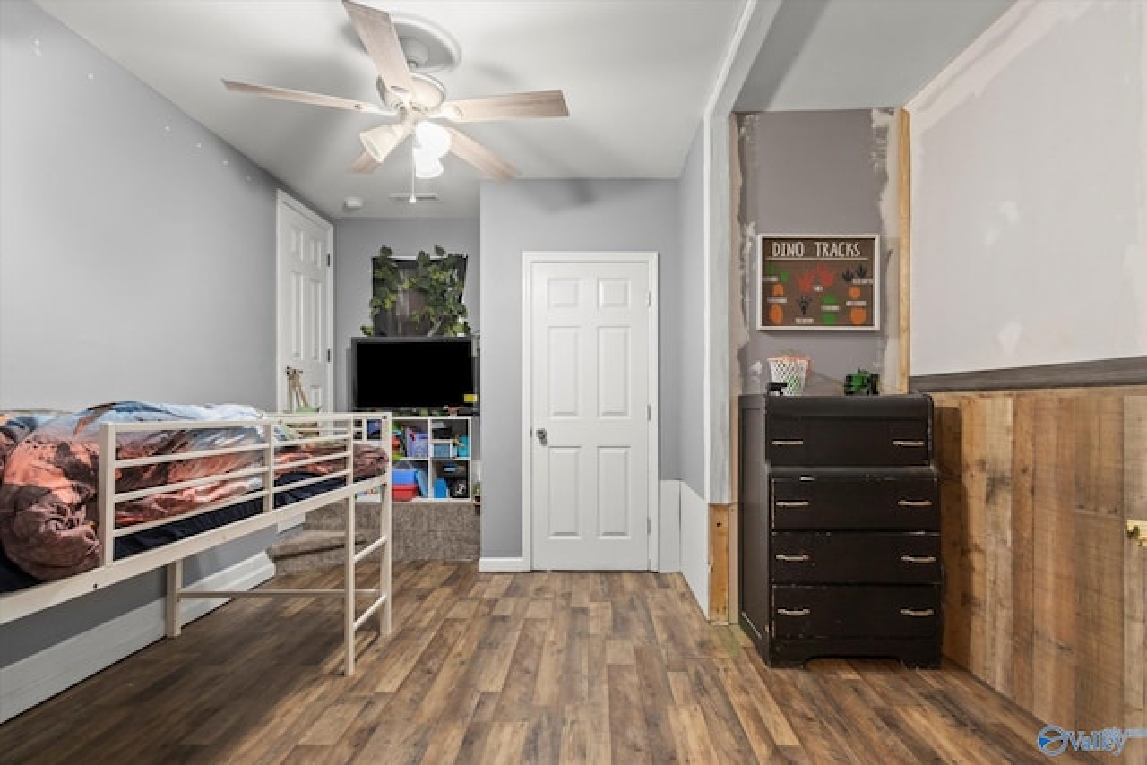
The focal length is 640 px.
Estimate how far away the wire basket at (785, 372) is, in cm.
302.5
